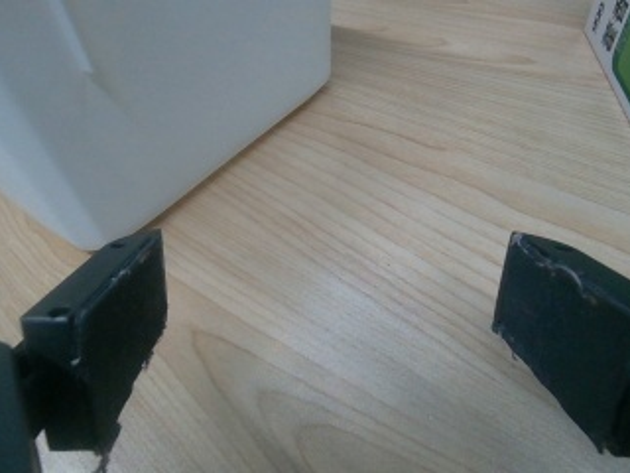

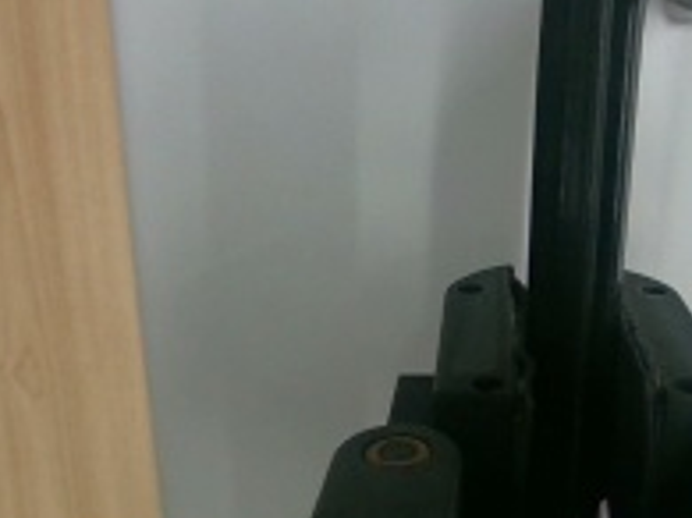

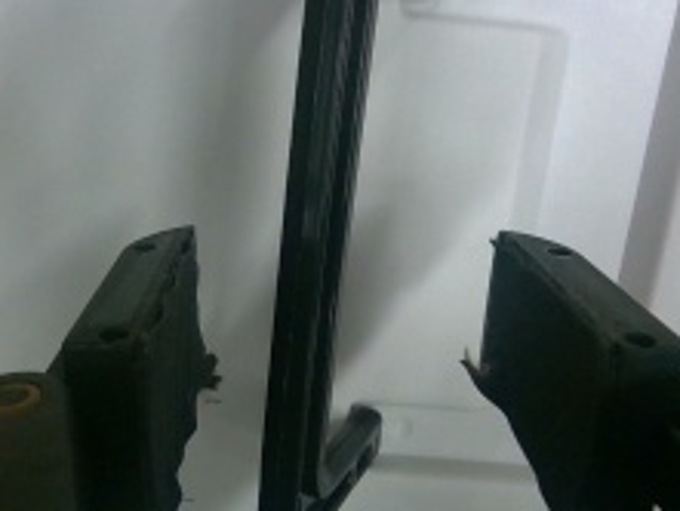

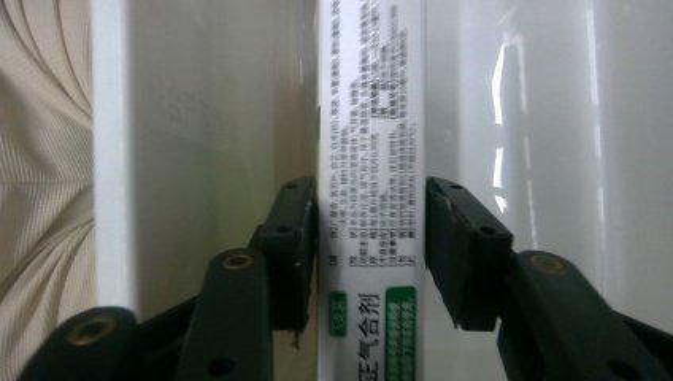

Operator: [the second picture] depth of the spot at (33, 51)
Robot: Roughly 0.293 metres.
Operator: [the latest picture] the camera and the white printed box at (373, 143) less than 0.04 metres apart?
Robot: No.
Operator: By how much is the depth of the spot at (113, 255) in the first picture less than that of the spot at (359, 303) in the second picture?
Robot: 0.092 metres.
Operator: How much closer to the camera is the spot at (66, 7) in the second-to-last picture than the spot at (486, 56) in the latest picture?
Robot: 0.034 metres.
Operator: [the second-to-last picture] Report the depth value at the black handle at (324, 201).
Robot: Roughly 0.096 metres.
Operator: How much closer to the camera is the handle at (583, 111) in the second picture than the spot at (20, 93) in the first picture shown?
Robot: 0.030 metres.
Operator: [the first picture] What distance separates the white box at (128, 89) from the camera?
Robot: Roughly 0.135 metres.
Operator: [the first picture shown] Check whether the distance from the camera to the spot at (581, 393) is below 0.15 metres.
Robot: Yes.
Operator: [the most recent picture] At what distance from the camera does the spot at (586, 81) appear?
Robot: Roughly 0.176 metres.
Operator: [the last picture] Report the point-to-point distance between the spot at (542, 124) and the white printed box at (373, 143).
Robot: Roughly 0.141 metres.
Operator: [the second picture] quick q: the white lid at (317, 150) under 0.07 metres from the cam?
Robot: No.
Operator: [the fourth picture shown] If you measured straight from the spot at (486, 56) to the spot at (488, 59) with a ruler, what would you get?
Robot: Roughly 0.002 metres.
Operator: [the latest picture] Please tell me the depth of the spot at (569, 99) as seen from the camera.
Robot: Roughly 0.177 metres.
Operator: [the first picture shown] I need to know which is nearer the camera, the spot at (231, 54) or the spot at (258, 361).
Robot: The spot at (258, 361).
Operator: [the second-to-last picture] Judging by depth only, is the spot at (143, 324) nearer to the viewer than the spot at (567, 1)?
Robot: Yes.
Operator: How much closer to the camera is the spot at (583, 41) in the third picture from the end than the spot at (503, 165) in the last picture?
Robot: 0.101 metres.
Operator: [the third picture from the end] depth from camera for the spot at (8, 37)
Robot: Roughly 0.295 metres.
